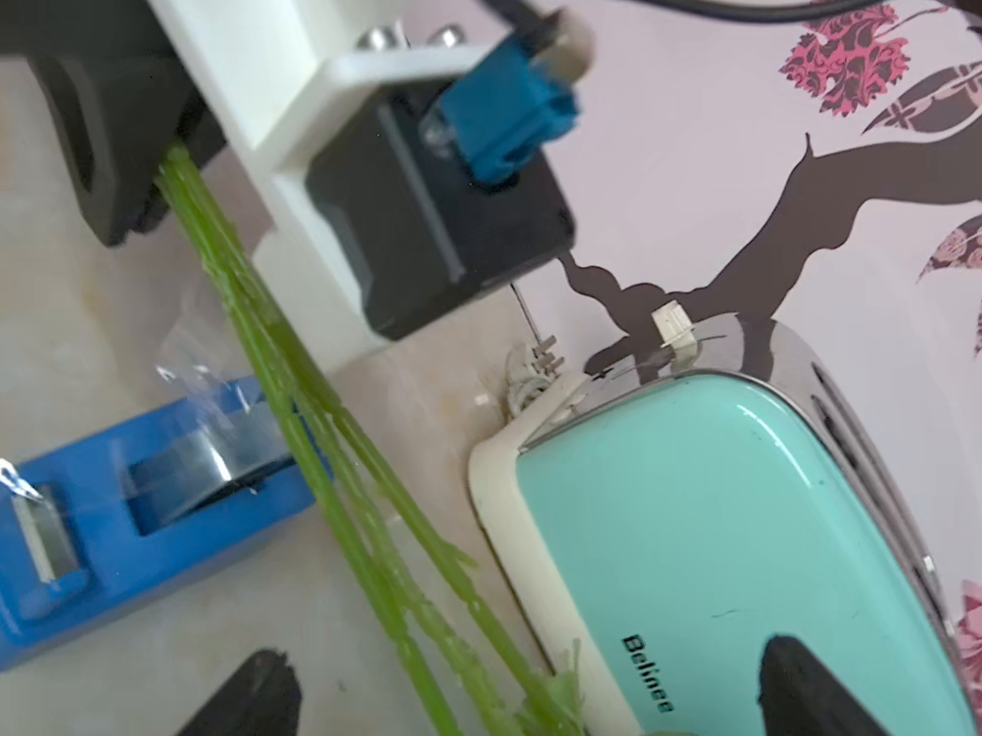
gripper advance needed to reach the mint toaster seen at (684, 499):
19.8 cm
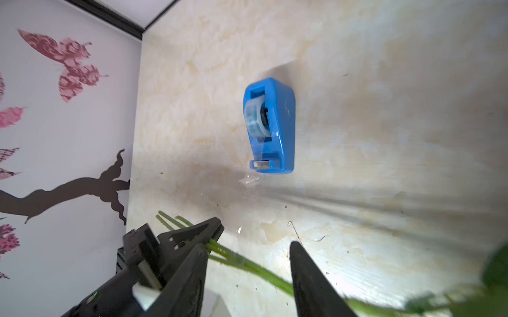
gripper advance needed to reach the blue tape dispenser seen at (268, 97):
16.5 cm
